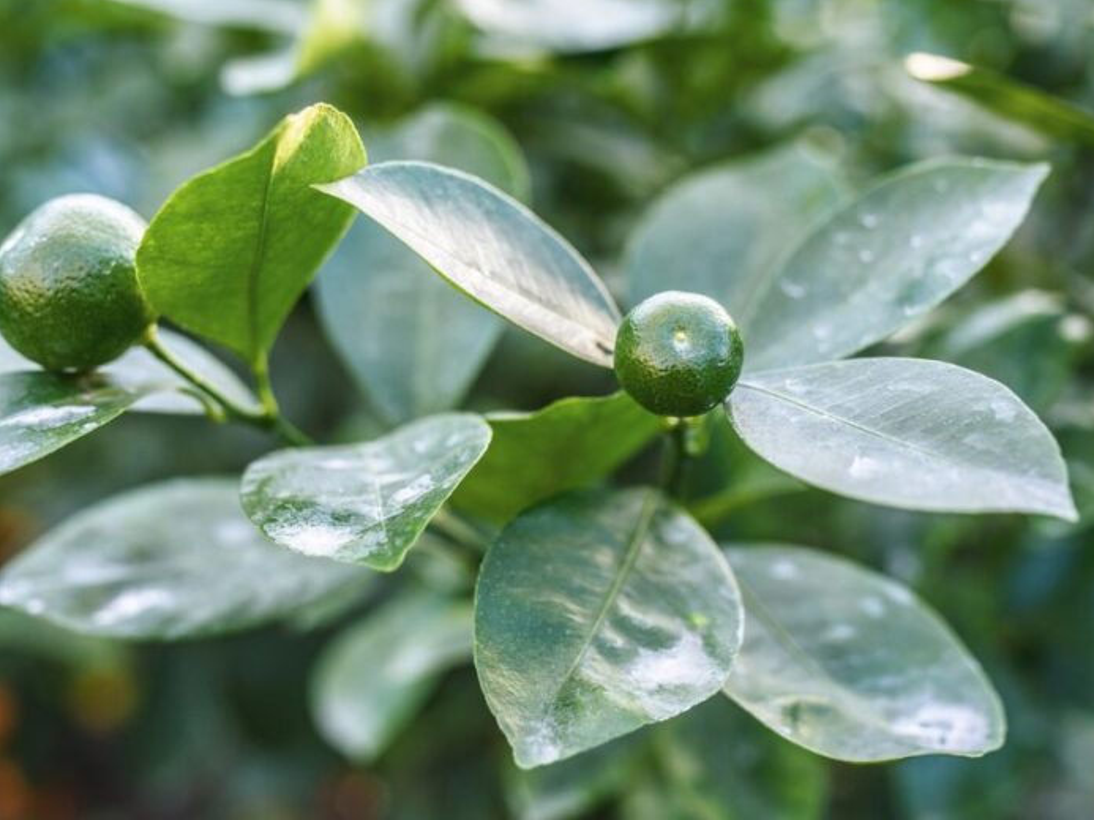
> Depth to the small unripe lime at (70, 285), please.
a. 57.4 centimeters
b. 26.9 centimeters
b.
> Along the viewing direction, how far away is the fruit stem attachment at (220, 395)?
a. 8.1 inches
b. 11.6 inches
b.
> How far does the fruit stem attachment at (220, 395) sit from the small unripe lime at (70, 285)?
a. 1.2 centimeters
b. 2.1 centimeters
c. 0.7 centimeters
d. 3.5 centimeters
d.
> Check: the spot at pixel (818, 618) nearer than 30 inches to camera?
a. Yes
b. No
a.
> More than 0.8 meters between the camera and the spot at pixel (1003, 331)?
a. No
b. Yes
a.
